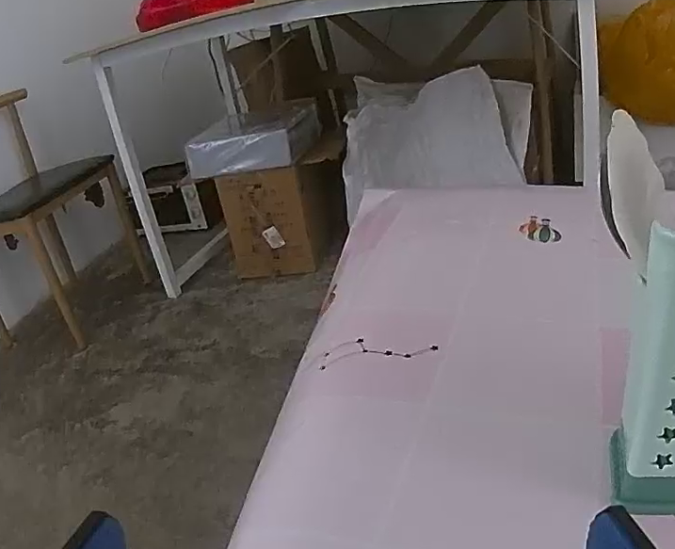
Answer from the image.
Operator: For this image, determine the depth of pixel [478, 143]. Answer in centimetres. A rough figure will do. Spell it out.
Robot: one hundred forty-nine centimetres
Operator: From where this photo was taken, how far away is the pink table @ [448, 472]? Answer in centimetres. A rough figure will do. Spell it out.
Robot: twenty-seven centimetres
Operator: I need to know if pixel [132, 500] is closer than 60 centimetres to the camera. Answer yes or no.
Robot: no
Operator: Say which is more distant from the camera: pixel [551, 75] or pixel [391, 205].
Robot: pixel [551, 75]
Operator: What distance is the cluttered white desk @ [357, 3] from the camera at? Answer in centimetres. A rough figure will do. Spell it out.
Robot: ninety-five centimetres
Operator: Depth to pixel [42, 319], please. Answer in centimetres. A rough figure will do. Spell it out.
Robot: one hundred sixty-three centimetres
